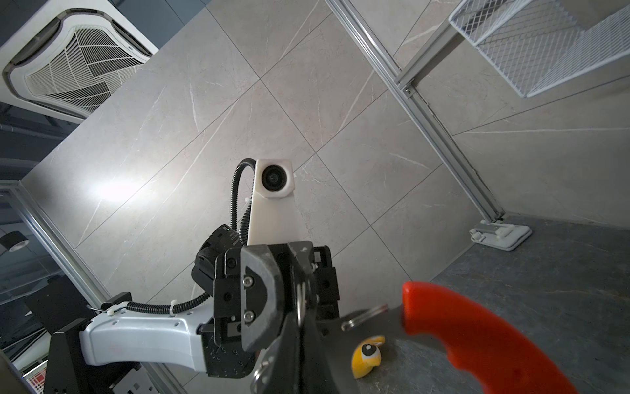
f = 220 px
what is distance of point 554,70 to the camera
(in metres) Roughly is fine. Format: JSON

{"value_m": 0.25}

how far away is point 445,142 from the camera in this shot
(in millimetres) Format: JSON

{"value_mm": 602}

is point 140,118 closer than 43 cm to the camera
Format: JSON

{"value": false}

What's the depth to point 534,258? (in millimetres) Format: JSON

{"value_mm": 417}

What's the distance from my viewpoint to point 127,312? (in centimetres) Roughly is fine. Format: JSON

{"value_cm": 31}

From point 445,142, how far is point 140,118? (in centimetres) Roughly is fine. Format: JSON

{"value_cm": 86}

